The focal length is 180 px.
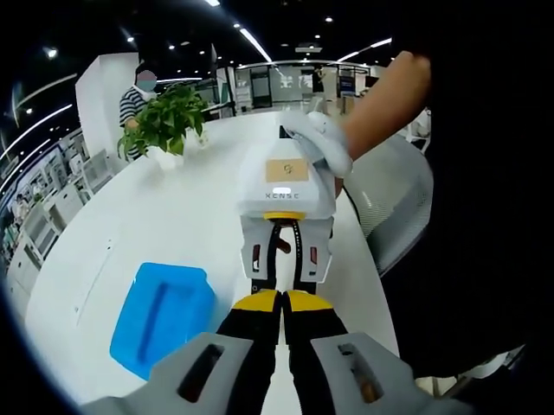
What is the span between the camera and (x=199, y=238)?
1.084 ft

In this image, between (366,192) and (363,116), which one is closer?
(363,116)

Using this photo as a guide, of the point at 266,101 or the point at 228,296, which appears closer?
the point at 228,296

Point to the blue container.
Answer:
[164, 316]

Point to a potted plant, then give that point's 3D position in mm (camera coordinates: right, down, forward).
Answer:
(164,120), at (-393, -295, 472)

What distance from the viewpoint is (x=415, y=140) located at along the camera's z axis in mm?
1223

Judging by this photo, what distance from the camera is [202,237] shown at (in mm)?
331

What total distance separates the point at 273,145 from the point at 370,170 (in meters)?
0.341

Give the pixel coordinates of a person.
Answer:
(138, 95)

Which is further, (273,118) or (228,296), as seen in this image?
(273,118)

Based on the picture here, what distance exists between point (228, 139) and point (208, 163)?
12.59 inches

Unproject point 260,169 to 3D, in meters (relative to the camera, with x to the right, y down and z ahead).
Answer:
(-0.012, -0.024, 0.108)

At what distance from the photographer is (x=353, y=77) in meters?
4.160

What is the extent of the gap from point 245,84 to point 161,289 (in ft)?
21.013

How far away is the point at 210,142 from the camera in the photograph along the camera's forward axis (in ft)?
2.976

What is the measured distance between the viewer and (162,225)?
36.9 cm

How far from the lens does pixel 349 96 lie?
4.282 m

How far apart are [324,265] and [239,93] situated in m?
6.478

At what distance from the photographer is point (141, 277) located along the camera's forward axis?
0.658 ft

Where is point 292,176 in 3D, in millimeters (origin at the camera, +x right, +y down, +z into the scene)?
(7, -18, 104)
